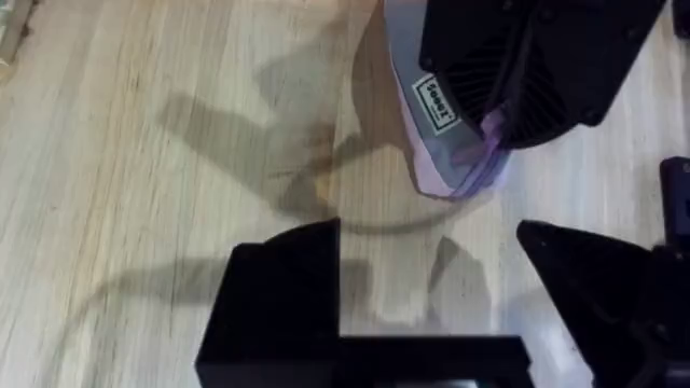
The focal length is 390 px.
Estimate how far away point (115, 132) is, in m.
0.27
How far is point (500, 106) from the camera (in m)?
0.21
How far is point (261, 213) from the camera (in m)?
0.28
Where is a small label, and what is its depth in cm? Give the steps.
Location: (442, 116)
Endpoints: (419, 79), (449, 128)
Span in pixels = sqrt((449 - 419)^2 + (128 - 79)^2) = 57 px
True span: about 4.0 cm
Depth = focal length * true span / span in pixels = 390 * 4.0 / 57 = 27.4 cm
